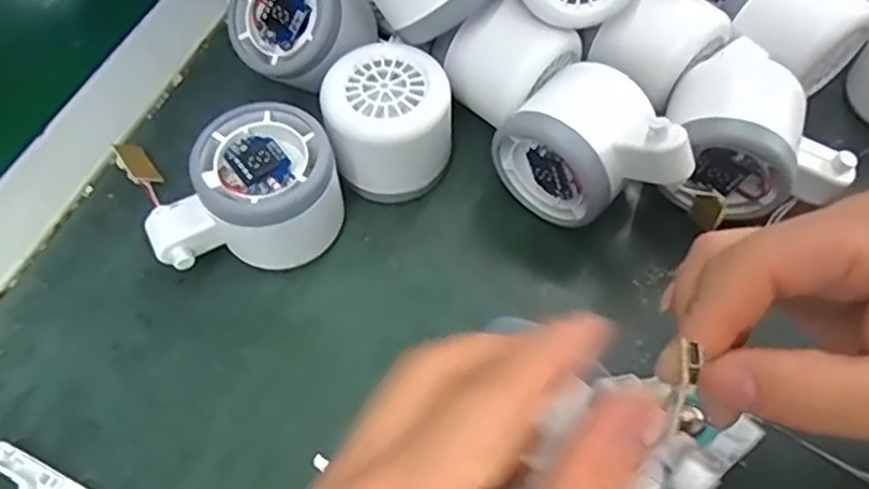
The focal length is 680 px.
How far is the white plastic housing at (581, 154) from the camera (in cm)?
30.5
